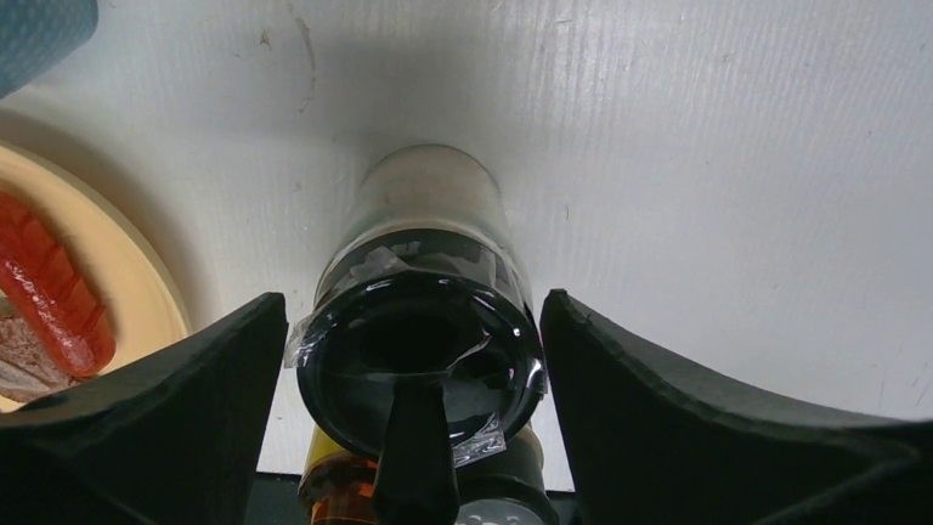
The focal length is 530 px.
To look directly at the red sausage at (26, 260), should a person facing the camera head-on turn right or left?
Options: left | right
right
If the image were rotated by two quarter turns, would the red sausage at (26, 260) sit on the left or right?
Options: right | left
right
